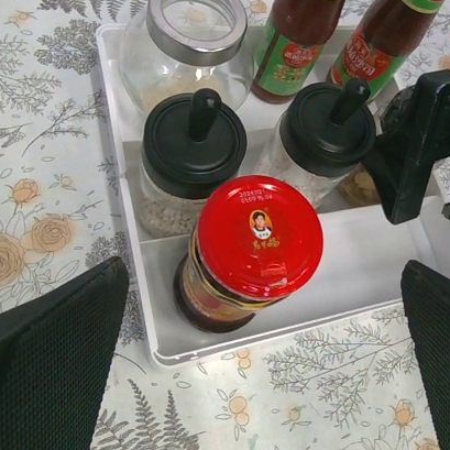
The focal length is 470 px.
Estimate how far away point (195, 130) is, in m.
0.266
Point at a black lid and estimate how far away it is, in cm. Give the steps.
Pixel: (194, 143)
Opposite edges: (149, 175), (234, 111)
Apparent size = sqrt((234 - 149)^2 + (175 - 111)^2) = 106 px
Physical size: about 6.5 cm
Depth = focal length * physical size / apparent size = 470 * 6.5 / 106 = 28.8 cm
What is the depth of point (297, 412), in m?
0.346
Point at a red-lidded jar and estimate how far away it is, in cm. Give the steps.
Pixel: (249, 263)
Opposite edges: (193, 234), (305, 283)
Apparent size = sqrt((305 - 193)^2 + (283 - 234)^2) = 122 px
Physical size: about 6.0 cm
Depth = focal length * physical size / apparent size = 470 * 6.0 / 122 = 23.1 cm
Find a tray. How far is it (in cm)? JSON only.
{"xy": [353, 286], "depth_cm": 39.6}
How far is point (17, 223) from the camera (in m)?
0.339
